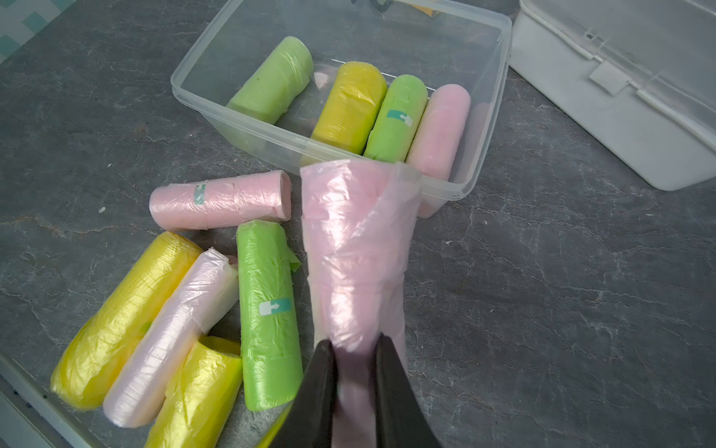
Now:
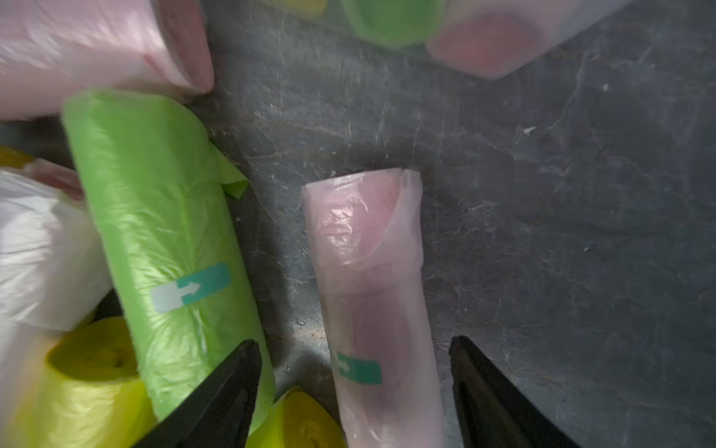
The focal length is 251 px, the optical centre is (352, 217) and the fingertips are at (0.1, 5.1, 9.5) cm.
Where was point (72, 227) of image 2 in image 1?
[226, 276]
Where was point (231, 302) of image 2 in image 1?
[290, 319]
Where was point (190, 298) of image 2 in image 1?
[274, 310]
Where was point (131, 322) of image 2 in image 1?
[243, 321]
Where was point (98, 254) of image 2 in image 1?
[229, 291]
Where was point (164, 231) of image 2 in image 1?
[269, 277]
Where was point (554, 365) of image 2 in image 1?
[485, 393]
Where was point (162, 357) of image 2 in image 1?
[256, 338]
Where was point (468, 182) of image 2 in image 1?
[418, 268]
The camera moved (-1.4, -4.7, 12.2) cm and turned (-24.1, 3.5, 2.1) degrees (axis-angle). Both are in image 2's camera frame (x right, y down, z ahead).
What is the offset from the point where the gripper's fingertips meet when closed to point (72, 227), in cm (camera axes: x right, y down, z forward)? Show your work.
In image 1: (226, 276)
Lens distortion: small
With the camera's turn undone = (226, 276) rotated by (24.1, -3.5, -2.1) degrees = (208, 174)
Disparity in x = 208 - 72 = 136 px
Pixels from centre = 208 - 352 = -144 px
Depth = (focal length * move right - pixels from centre * move ahead) / disparity = (251 * (-1.4) - (-144) * 12.2) / 136 = (-351.4 - (-1756.8)) / 136 = 1405.4 / 136 = 10.3 cm
Right of the camera = (x - centre x) * depth / focal length = (72 - 352) * 10.3 / 251 = -11.5 cm
Down from the camera = (y - centre y) * depth / focal length = (227 - 217) * 10.3 / 251 = 0.4 cm
Offset = (right, down, depth) - fingertips = (-11.5, 0.4, 10.3) - (0.1, 5.1, 9.5) = (-11.6, -4.7, 0.8) cm
Between the fingers? no
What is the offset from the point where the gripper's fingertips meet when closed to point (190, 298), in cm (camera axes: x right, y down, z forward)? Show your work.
In image 1: (274, 310)
Lens distortion: small
With the camera's turn undone = (274, 310) rotated by (24.1, -3.5, -2.1) degrees = (264, 204)
Disparity in y = 204 - 298 = -94 px
Pixels from centre = 204 - 217 = -13 px
Depth = (focal length * move down - pixels from centre * move ahead) / disparity = (251 * (-4.7) - (-13) * 12.2) / (-94) = (-1179.7 - (-158.6)) / (-94) = -1021.1 / (-94) = 10.9 cm
Right of the camera ~ -7.0 cm
Down from the camera ~ 3.3 cm
Offset = (right, down, depth) - fingertips = (-7.0, 3.3, 10.9) - (0.1, 5.1, 9.5) = (-7.1, -1.8, 1.4) cm
Between the fingers? no
